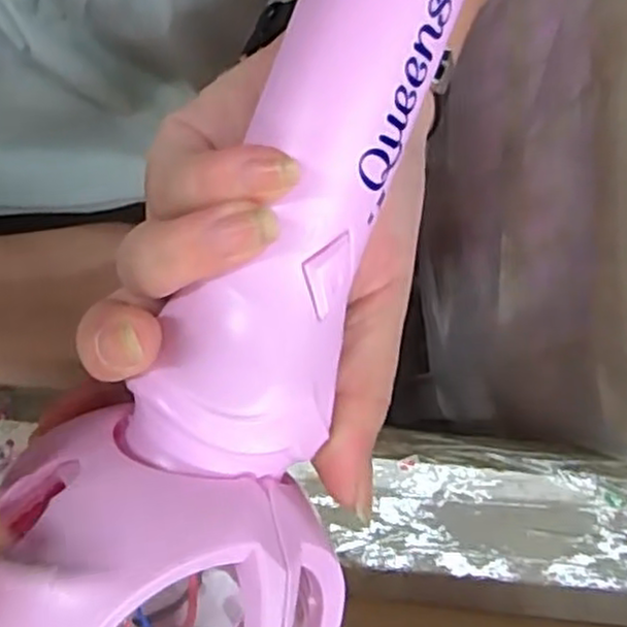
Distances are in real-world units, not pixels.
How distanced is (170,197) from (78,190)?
8.50 inches

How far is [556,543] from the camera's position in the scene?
1.020ft

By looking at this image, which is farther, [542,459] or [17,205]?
[17,205]

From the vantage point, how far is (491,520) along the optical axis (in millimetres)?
308

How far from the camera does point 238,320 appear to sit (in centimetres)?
16.8

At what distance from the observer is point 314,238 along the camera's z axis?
0.553 ft

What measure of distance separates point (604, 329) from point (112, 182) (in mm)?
240

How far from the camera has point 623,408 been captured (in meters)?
0.31

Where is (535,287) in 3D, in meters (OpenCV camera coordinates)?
(0.122, -0.016, 0.438)

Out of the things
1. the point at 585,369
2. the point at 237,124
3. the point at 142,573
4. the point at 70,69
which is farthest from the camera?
the point at 585,369

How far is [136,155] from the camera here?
368mm

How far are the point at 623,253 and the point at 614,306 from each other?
2.2cm

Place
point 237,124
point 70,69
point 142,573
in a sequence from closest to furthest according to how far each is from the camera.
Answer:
1. point 142,573
2. point 237,124
3. point 70,69

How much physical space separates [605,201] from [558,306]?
0.282ft

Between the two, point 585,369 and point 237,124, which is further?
point 585,369

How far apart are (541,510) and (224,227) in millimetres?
207

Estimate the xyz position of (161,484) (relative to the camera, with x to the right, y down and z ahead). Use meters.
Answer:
(-0.034, 0.037, 0.161)

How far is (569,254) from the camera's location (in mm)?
397

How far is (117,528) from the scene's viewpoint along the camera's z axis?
155 mm

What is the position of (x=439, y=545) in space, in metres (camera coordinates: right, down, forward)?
(0.048, 0.090, 0.305)

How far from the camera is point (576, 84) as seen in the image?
0.38 meters

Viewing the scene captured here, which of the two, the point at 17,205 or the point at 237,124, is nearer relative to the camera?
the point at 237,124
